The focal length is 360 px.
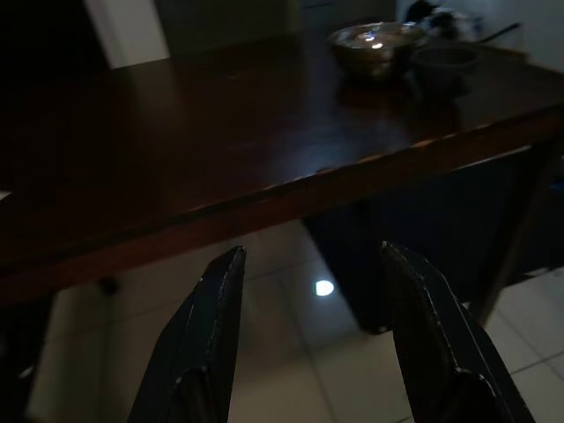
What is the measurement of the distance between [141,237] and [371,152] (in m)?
0.278

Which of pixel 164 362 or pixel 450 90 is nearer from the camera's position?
pixel 164 362

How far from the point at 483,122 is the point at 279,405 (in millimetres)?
747

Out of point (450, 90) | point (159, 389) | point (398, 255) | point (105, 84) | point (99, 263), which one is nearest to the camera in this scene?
point (159, 389)

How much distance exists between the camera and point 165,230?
384mm

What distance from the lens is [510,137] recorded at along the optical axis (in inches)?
18.53

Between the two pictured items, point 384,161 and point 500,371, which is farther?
point 384,161

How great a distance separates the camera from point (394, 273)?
98 mm

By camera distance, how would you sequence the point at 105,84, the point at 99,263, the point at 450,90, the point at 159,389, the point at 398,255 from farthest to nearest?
the point at 105,84 > the point at 450,90 > the point at 99,263 > the point at 398,255 > the point at 159,389

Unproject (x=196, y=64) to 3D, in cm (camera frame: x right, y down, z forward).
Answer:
(-20.5, -34.2, 83.8)

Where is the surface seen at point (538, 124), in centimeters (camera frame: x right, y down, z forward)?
(34.1, -11.6, 47.6)

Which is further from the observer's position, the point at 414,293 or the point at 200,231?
the point at 200,231

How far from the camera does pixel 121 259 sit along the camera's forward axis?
1.269 ft

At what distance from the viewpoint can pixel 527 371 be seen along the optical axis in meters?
0.853

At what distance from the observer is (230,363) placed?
0.085 metres

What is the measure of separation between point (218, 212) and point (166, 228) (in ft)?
0.185

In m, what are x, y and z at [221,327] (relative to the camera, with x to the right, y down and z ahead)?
(-0.013, 0.025, 0.078)

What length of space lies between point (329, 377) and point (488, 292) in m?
0.430

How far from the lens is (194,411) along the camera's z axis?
67 mm

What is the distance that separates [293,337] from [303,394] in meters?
0.164

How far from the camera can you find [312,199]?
428 millimetres

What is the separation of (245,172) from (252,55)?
530 mm

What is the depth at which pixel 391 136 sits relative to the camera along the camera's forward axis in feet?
1.505
